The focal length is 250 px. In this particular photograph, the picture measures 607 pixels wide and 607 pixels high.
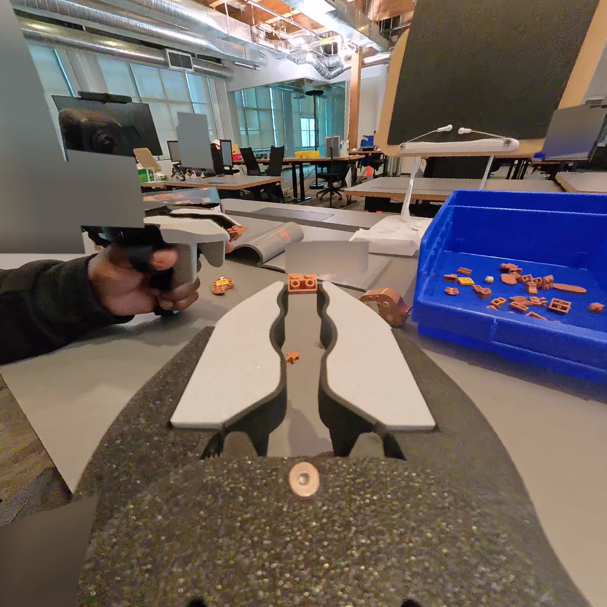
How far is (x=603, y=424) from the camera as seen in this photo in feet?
0.591

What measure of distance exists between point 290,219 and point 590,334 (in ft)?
2.058

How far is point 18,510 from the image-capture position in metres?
0.226

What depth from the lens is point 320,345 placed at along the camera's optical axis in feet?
0.865

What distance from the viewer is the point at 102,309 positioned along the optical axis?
0.885 feet

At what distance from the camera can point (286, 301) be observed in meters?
0.120

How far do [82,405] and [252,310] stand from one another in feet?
0.705

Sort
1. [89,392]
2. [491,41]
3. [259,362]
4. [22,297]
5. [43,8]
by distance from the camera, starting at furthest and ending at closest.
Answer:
[43,8]
[491,41]
[22,297]
[89,392]
[259,362]

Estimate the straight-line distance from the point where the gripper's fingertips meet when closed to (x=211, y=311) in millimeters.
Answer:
219

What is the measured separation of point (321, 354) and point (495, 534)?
0.210 meters

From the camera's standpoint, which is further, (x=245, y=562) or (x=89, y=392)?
(x=89, y=392)

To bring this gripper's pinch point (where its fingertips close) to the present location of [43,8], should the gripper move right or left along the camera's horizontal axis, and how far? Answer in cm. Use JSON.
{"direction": "left", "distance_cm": 347.7}

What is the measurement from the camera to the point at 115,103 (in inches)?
173.57

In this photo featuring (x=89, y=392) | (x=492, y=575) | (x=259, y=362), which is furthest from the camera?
(x=89, y=392)

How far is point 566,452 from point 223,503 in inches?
9.01

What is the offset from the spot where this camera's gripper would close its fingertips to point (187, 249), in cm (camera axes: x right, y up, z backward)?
(-10.4, 3.8, -8.3)

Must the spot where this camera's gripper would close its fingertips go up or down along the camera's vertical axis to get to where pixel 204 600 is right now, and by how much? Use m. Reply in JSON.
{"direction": "down", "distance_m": 0.052}

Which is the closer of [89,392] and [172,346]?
[89,392]

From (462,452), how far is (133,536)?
0.066 meters

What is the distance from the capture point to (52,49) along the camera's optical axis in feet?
14.383

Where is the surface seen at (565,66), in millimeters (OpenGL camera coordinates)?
(413, 373, -401)

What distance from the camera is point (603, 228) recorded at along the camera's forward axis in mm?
346

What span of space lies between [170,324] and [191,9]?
21.306 ft

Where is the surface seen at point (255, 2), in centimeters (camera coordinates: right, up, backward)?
(-79.4, 502.2, -424.7)

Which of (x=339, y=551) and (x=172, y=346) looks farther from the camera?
(x=172, y=346)

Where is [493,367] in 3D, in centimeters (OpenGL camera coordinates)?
(17.1, -5.7, -22.9)

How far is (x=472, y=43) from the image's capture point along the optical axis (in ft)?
1.524
